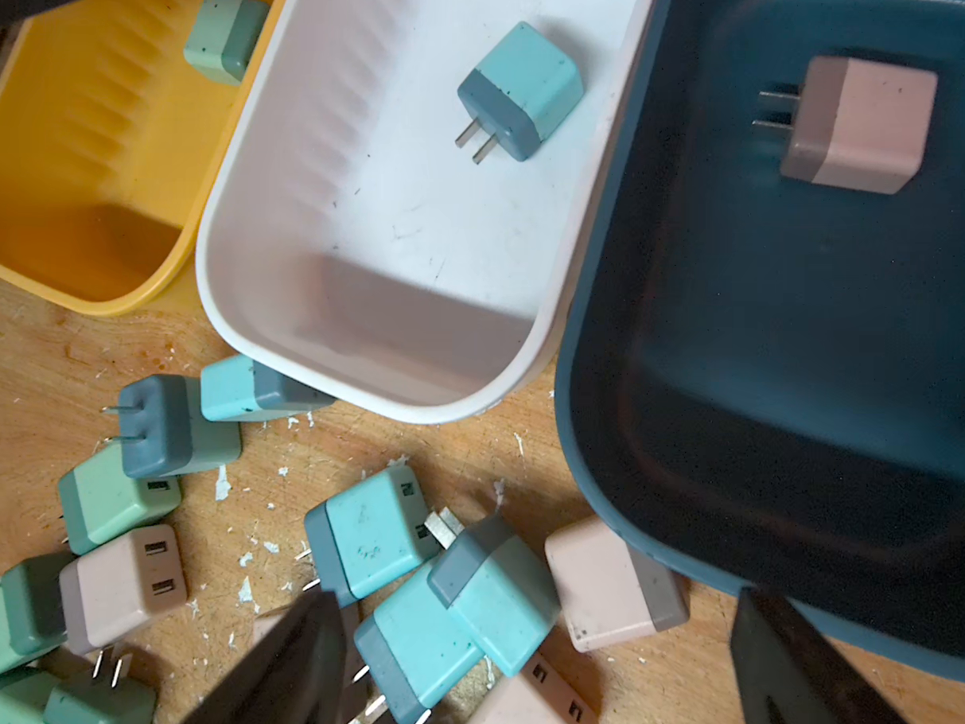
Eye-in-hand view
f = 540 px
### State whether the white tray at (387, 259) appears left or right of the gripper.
left

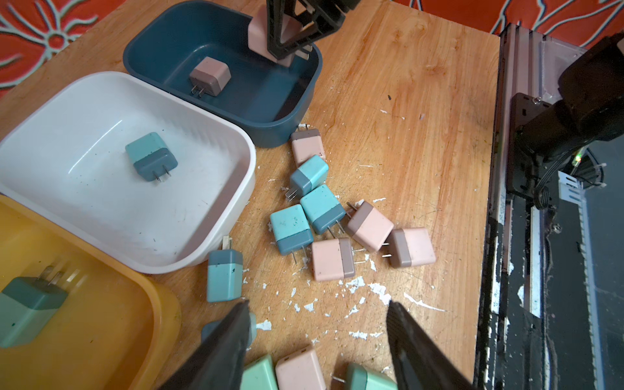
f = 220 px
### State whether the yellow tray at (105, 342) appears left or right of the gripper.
left

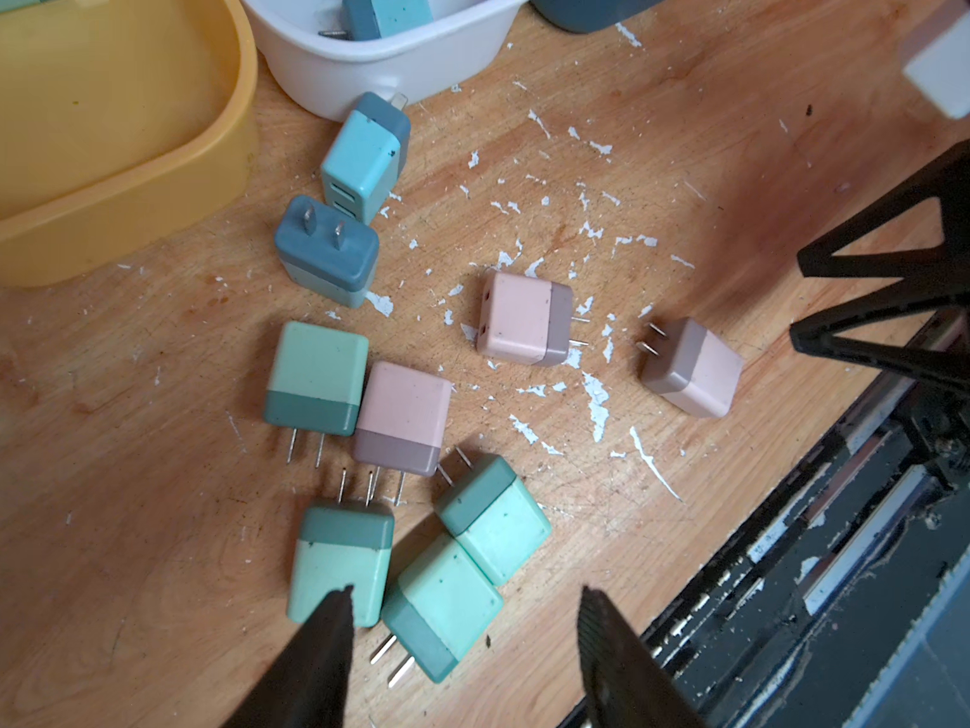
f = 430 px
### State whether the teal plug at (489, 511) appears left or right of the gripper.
right

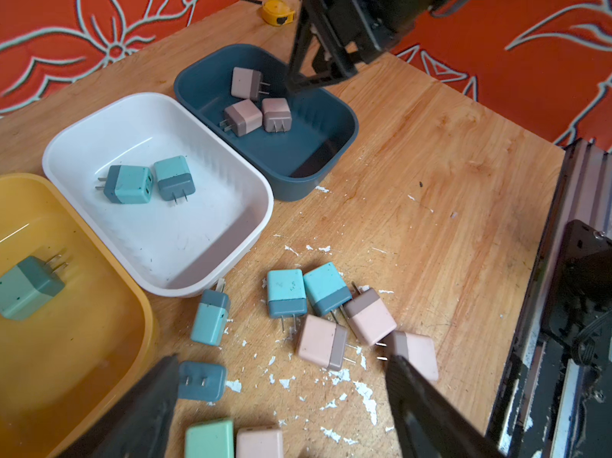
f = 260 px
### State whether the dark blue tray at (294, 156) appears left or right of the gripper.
right

